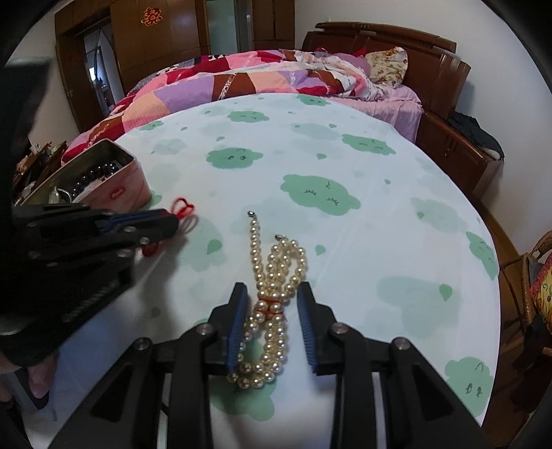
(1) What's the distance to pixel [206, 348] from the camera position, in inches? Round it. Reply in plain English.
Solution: In this image, the depth of pixel [206, 348] is roughly 3in.
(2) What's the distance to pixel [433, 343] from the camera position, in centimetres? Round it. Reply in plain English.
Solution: From where the picture was taken, pixel [433, 343] is about 9cm away.
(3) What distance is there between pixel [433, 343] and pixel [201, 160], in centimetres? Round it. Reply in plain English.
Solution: In the real scene, pixel [433, 343] and pixel [201, 160] are separated by 27cm, point to point.
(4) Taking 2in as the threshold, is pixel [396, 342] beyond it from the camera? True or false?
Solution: True.
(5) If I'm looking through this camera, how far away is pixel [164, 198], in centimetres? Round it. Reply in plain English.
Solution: In this image, the depth of pixel [164, 198] is roughly 19cm.
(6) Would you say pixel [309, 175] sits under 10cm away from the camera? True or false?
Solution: False.
